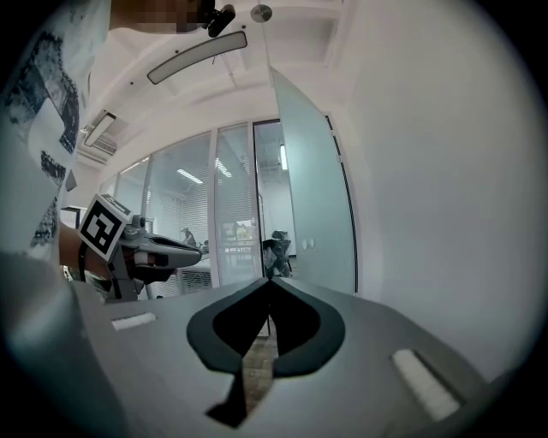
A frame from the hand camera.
distance from camera to the surface at column 189, row 239?
112.0 centimetres
Estimate the camera's range to the surface at column 251, row 150.
117.3 centimetres
How far away does the surface at column 198, row 147 sit from the point where this was shot?
122.9 centimetres
Tell me the distance from the camera to the surface at column 165, row 197.
119.7 centimetres
Is it more than 60 centimetres from the camera to the surface at column 205, row 257?
yes
Distance from camera to the surface at column 173, row 146: does it exceed 270 centimetres?
no
